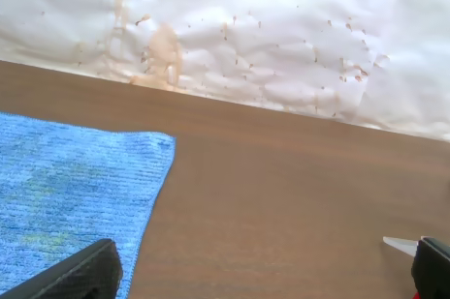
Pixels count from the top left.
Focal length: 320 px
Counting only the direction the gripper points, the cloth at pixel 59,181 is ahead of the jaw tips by 193mm.
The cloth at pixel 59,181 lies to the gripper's left.
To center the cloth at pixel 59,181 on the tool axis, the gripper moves 224mm left and 111mm down.
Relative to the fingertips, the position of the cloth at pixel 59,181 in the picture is higher.
